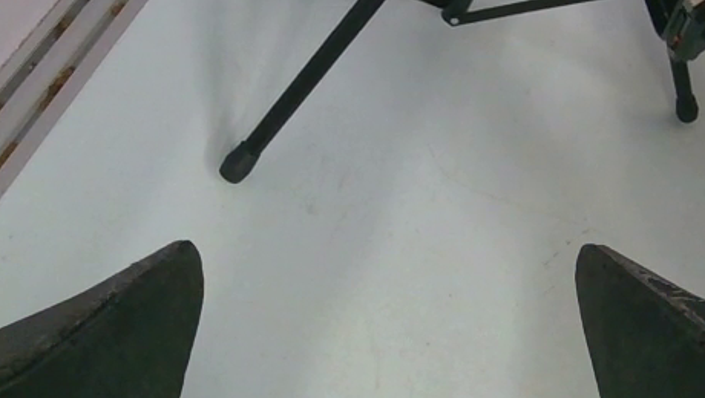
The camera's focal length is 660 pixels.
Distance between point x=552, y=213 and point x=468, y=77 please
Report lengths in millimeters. Roughly 129 millimeters.
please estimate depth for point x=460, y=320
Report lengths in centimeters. Roughly 43.1 centimeters.
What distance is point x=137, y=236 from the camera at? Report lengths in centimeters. Roughly 41.1 centimeters.
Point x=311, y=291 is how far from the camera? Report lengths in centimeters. Roughly 41.9 centimeters.
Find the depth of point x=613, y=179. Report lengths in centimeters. Roughly 51.1 centimeters.
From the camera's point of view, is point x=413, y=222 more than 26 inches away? No.
